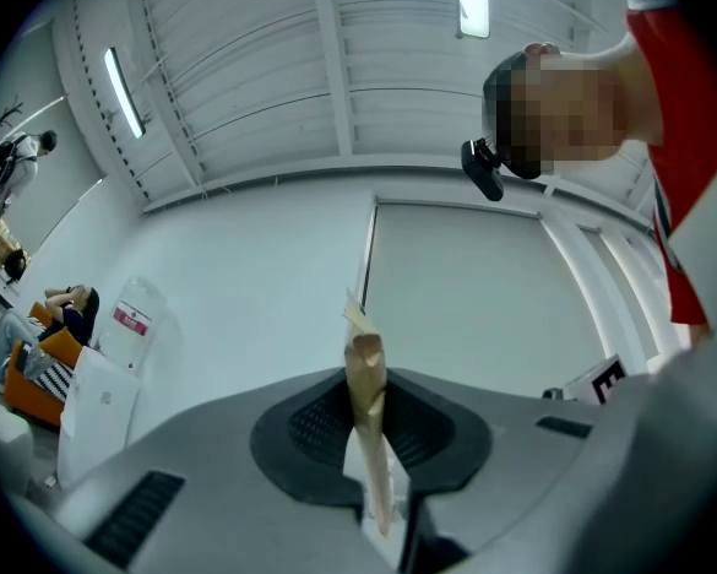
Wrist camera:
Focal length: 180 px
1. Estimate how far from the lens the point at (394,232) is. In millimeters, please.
Looks like 1246 millimeters.
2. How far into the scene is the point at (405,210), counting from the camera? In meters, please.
It's about 1.391 meters away.
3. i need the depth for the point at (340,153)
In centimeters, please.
Approximately 131.8 centimeters.
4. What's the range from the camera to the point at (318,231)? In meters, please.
I'd say 1.071 meters.
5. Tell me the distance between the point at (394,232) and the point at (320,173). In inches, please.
~41.1 inches
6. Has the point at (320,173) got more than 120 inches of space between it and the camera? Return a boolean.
False
